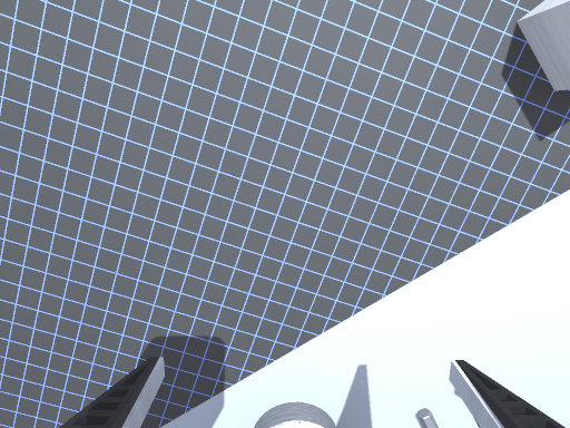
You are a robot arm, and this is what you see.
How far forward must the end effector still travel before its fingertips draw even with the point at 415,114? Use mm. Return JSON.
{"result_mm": 79}
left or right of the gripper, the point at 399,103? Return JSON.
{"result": "right"}
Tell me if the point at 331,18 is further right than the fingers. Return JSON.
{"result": true}
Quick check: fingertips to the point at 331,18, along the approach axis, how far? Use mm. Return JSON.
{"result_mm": 77}
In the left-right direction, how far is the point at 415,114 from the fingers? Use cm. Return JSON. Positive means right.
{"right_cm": 6.0}
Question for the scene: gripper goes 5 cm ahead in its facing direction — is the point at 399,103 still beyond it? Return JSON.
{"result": true}
